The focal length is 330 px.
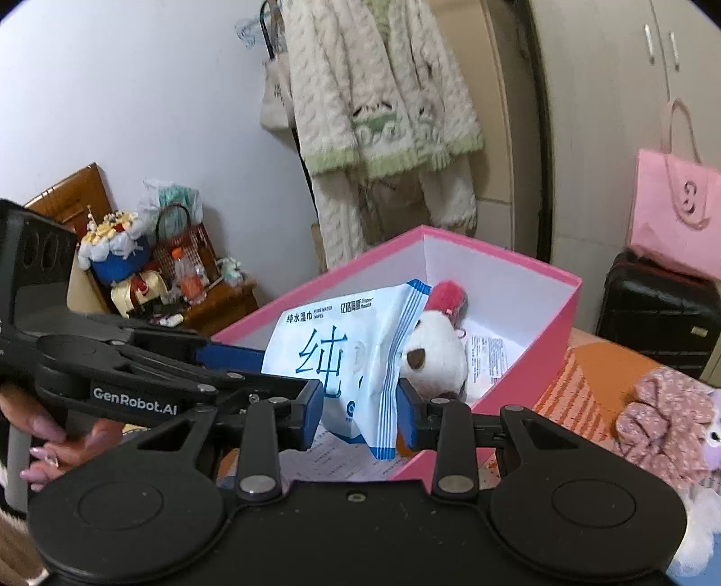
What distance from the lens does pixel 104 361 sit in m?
0.102

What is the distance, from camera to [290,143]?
4.162 ft

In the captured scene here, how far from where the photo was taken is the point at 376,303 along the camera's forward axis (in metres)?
0.163

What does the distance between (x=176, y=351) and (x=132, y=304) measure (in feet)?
2.910

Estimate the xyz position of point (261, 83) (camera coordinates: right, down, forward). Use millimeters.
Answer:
(-376, -913, 1072)

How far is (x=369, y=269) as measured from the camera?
0.362 m

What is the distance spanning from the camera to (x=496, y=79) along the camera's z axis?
30.78 inches

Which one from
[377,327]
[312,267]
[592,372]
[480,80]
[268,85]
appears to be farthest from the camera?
[312,267]

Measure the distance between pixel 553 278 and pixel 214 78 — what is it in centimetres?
130.4

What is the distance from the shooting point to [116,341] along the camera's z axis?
0.432 ft

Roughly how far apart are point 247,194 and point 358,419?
4.256 feet

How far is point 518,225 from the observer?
1.065m

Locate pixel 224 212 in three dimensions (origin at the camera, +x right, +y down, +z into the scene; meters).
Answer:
(-0.515, -0.393, 1.211)

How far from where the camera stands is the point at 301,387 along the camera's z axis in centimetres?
13.9

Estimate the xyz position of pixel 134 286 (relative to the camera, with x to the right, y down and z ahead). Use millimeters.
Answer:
(-680, -80, 869)

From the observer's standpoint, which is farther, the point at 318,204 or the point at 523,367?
the point at 318,204

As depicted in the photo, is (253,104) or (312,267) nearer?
(253,104)

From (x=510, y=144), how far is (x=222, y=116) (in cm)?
103.3

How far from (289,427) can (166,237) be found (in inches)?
44.30

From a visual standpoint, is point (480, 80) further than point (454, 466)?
Yes

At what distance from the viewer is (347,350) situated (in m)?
0.163

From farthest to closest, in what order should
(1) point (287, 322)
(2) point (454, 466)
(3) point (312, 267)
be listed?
(3) point (312, 267)
(1) point (287, 322)
(2) point (454, 466)

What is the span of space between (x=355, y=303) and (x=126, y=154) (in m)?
1.197
